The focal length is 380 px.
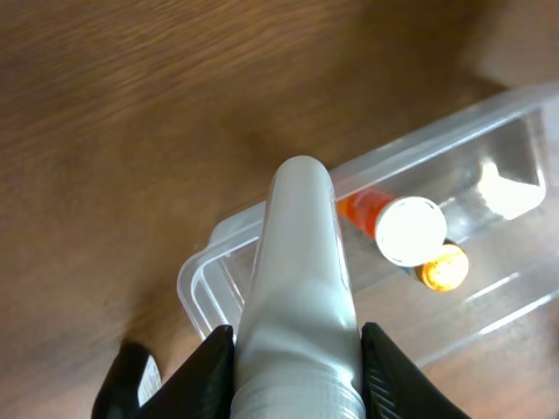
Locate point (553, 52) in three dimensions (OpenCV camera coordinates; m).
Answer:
(0.239, -0.137, 0.313)

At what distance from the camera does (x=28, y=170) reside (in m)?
0.286

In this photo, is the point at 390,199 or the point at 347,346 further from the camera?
the point at 390,199

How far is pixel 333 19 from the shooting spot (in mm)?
287

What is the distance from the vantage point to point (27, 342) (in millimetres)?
312

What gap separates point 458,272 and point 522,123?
15.3 cm

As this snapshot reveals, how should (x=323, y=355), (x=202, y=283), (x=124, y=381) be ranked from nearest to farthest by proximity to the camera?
1. (x=323, y=355)
2. (x=202, y=283)
3. (x=124, y=381)

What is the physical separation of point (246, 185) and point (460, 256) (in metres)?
0.175

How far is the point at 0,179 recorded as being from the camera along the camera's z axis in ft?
0.935

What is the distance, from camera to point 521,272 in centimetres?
35.6

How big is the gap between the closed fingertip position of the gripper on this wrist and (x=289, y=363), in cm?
2.0

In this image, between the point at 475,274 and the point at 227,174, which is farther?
the point at 475,274

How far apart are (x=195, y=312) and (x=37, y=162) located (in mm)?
173

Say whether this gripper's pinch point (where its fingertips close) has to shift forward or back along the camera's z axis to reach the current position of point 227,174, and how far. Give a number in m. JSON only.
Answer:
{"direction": "forward", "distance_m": 0.207}

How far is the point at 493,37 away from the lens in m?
0.304

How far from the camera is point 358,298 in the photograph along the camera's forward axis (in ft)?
1.112

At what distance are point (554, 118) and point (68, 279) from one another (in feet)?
1.372

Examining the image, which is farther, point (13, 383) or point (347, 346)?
point (13, 383)

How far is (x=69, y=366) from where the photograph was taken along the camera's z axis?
32.0cm

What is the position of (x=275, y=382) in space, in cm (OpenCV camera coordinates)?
(-0.1, 3.3, 7.3)

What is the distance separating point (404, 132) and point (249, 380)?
27.9cm

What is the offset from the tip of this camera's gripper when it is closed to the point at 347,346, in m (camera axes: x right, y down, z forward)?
(0.010, -0.004, -0.013)

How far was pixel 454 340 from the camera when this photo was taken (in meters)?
0.363

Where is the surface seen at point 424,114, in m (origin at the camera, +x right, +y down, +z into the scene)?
(0.122, -0.080, 0.311)

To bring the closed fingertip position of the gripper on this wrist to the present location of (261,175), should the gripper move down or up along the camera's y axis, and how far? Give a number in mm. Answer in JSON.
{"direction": "up", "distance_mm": 61}

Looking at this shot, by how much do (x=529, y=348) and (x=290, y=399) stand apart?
0.417 metres

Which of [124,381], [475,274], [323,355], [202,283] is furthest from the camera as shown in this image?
[475,274]
